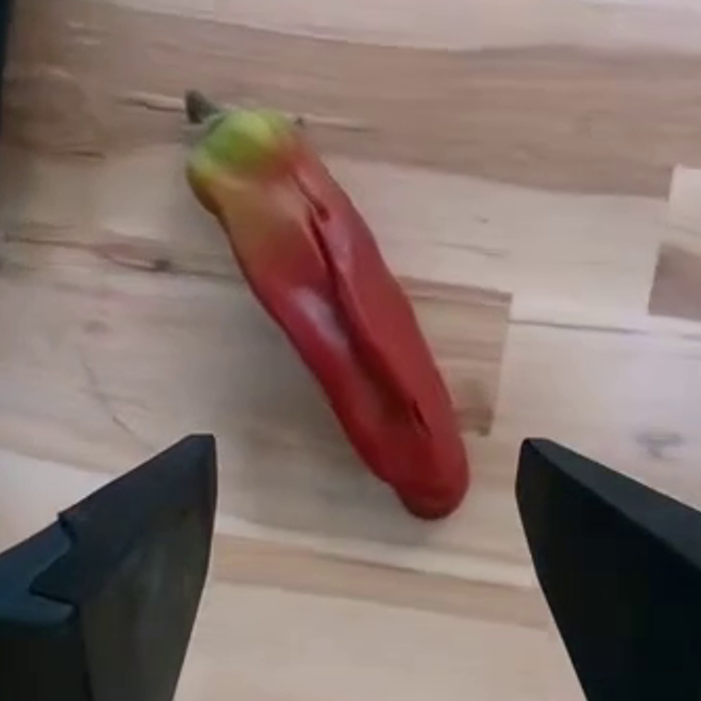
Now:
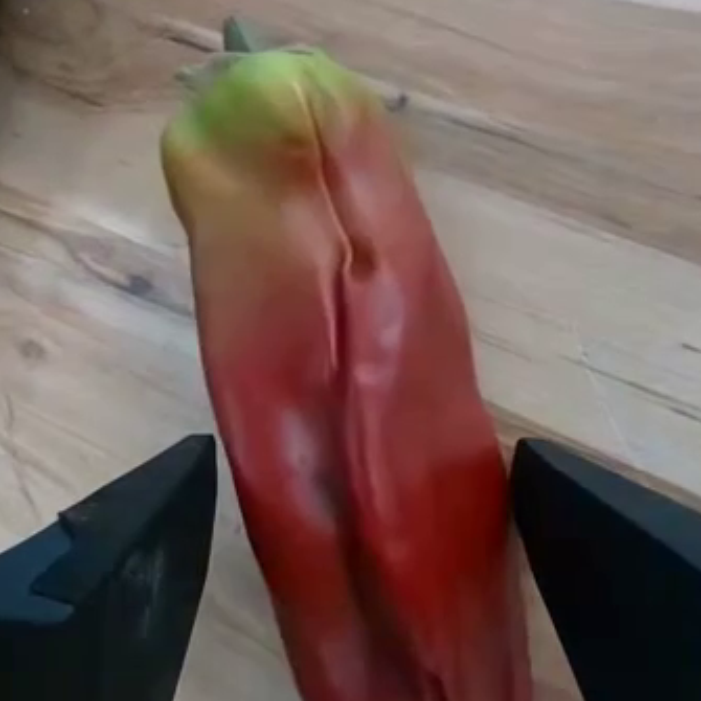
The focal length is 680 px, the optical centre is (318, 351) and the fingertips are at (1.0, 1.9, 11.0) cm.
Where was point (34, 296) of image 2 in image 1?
[85, 291]
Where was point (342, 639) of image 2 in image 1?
[363, 402]
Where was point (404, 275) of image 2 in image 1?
[341, 215]
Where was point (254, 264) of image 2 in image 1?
[262, 226]
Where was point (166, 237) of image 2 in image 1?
[170, 230]
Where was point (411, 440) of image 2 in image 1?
[369, 291]
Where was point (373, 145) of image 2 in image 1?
[304, 149]
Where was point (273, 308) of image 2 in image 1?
[280, 246]
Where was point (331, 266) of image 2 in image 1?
[306, 217]
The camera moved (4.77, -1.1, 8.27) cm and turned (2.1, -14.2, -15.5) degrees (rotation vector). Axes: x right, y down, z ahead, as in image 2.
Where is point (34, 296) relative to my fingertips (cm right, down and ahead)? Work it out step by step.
Match in image 1: (85, 291)
Lens distortion: small
Without the rotation = (85, 291) rotated by (-2.1, 14.2, 15.5) degrees = (280, 283)
Shift in x = 280 - 34 = 246 px
Pixels from centre = 280 - 318 = -38 px
Depth = (focal length × move right - pixels from centre × move ahead) / shift = (680 × 4.77 - (-38) × 8.27) / 246 = (3243.6 - (-314.26)) / 246 = 3557.86 / 246 = 14.5 cm
Right of the camera = (x - centre x) × depth / focal length = (34 - 318) × 14.5 / 680 = -6.1 cm
Down from the camera = (y - centre y) × depth / focal length = (296 - 351) × 14.5 / 680 = -1.2 cm
From the fingertips = (right, down, depth) - fingertips = (-6.1, -1.2, 14.5) - (1.0, 1.9, 11.0) = (-7.1, -3.1, 3.5) cm
Between the fingers? no
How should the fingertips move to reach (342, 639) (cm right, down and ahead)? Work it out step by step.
Match in image 1: (363, 402)
Lens distortion: small
Without the rotation = (363, 402) rotated by (-2.1, 14.2, 15.5) degrees = (517, 464)
Shift in x = 517 - 342 = 175 px
Pixels from centre = 517 - 318 = 199 px
Depth = (focal length × move right - pixels from centre × move ahead) / shift = (680 × 4.77 - 199 × 8.27) / 175 = (3243.6 - 1645.73) / 175 = 1597.87 / 175 = 9.1 cm
Right of the camera = (x - centre x) × depth / focal length = (342 - 318) × 9.1 / 680 = 0.3 cm
Down from the camera = (y - centre y) × depth / focal length = (639 - 351) × 9.1 / 680 = 3.9 cm
From the fingertips = (right, down, depth) - fingertips = (0.3, 3.9, 9.1) - (1.0, 1.9, 11.0) = (-0.7, 2.0, -1.9) cm
Between the fingers? maybe
